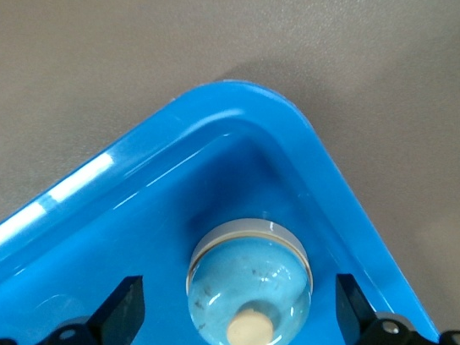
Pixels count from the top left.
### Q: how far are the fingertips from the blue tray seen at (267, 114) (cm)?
8.9

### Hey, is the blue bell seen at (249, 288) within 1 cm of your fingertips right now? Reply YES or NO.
NO

